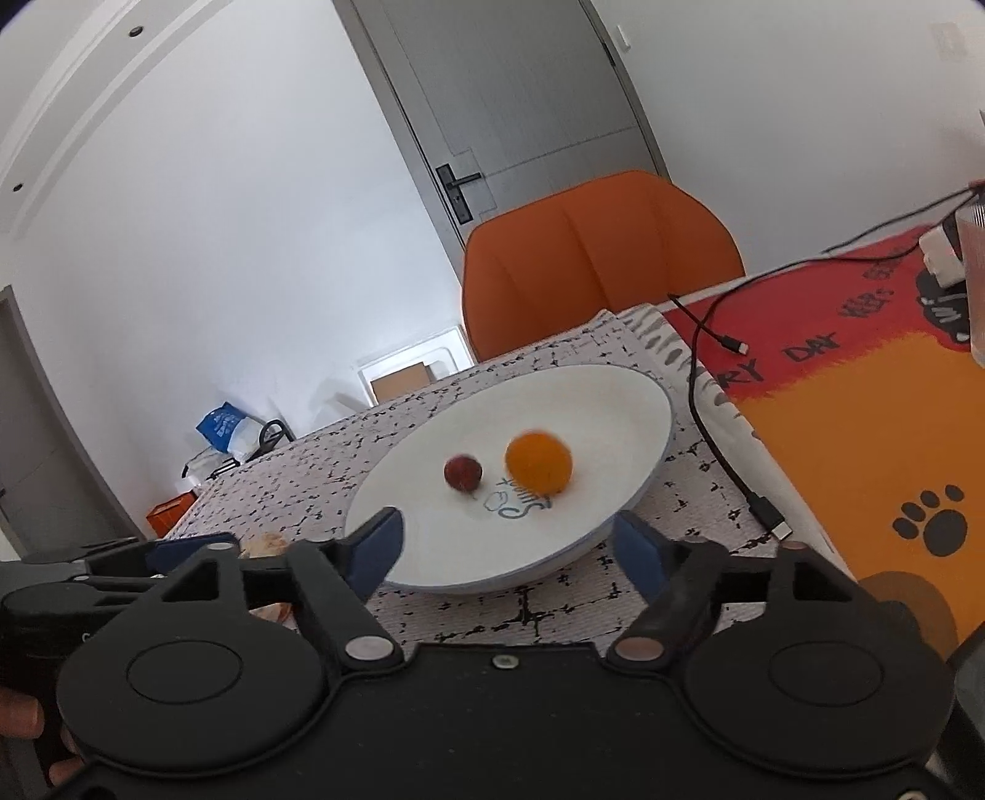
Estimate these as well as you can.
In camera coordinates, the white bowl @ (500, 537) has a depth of 25 centimeters.
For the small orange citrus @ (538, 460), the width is 4 centimeters.
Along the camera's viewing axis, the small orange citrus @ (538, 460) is 26 centimeters out.
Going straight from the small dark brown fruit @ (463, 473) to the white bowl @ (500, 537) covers 6 centimeters.
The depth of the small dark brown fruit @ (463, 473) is 29 centimeters.
